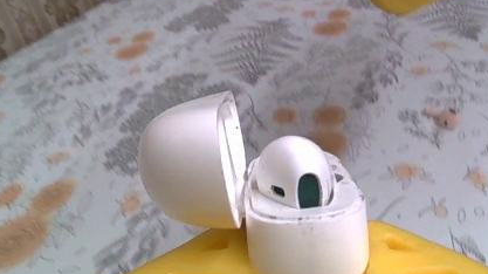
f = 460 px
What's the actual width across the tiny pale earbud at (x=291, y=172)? 13 mm.
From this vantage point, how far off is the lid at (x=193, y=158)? 69 mm.
